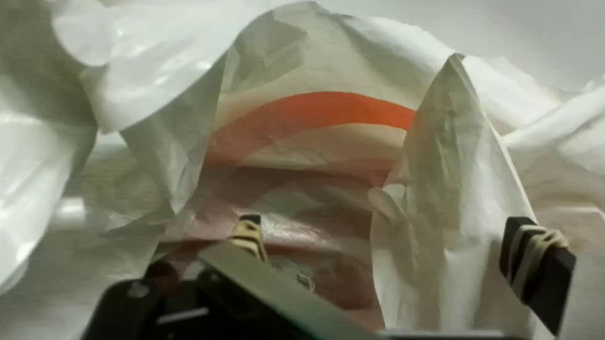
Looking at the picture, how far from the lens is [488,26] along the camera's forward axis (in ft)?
0.84

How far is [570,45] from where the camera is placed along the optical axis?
258 millimetres

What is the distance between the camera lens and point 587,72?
0.860 ft

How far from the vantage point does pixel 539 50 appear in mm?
259

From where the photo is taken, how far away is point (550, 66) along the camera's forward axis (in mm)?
261

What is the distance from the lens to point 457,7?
252mm

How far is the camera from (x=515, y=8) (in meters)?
0.25

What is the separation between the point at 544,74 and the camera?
0.26 metres

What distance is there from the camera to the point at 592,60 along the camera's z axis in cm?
26.0
